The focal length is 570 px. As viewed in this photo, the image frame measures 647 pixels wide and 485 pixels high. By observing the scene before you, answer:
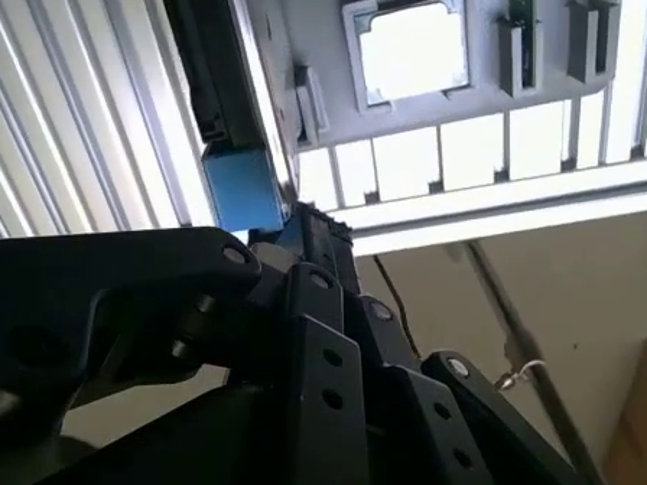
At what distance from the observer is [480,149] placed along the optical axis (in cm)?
34.3

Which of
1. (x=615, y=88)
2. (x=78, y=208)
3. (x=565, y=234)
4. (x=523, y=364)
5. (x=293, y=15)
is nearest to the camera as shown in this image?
(x=293, y=15)

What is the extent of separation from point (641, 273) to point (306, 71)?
131.8cm

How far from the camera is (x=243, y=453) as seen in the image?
0.08 meters

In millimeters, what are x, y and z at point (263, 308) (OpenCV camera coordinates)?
(-12, 13, 112)

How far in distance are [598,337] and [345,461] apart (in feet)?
5.13

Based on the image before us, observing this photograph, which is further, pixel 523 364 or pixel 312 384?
pixel 523 364

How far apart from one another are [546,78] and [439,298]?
1054mm

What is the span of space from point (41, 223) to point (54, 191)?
0.03 meters

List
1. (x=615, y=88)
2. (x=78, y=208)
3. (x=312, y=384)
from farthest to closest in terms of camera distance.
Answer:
(x=78, y=208), (x=615, y=88), (x=312, y=384)

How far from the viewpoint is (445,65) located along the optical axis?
29.9 centimetres

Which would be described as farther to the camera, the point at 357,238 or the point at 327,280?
the point at 357,238

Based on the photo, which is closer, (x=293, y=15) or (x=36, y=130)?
(x=293, y=15)

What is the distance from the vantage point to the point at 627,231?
1.31 m

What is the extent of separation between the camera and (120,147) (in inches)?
13.27

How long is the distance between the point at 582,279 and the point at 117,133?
128.1 centimetres

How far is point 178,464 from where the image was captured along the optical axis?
7.1cm

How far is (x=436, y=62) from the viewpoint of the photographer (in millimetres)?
298

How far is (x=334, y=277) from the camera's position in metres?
0.13

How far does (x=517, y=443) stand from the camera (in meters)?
0.10

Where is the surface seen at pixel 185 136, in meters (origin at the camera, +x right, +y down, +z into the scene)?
(-0.081, -0.062, 0.335)

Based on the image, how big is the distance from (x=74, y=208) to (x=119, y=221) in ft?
0.10

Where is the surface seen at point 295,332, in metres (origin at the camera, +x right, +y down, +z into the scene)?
(-0.005, 0.015, 0.097)
